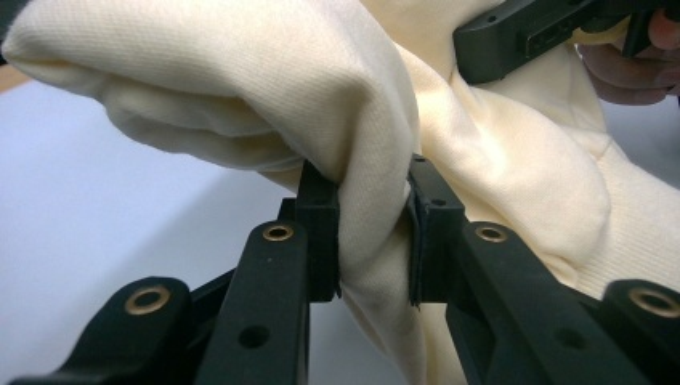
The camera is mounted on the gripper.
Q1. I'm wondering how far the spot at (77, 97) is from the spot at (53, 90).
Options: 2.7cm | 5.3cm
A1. 2.7cm

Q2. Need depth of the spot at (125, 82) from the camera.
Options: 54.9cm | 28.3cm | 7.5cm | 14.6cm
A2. 7.5cm

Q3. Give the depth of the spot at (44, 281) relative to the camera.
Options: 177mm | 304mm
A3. 177mm

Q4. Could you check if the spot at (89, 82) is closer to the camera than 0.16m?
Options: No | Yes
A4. Yes

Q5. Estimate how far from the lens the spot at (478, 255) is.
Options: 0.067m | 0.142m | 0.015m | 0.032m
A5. 0.067m

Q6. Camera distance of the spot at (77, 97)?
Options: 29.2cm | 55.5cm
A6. 29.2cm

